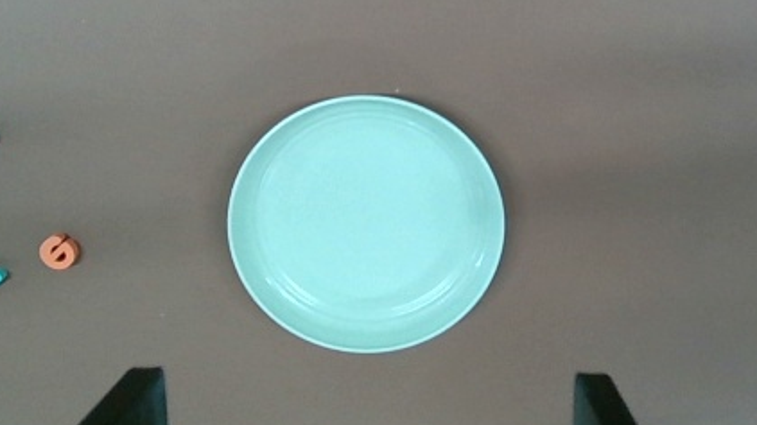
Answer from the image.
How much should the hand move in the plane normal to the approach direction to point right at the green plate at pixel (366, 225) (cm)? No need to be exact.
3cm to the left and 5cm down
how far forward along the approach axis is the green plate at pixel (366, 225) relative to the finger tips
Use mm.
343mm
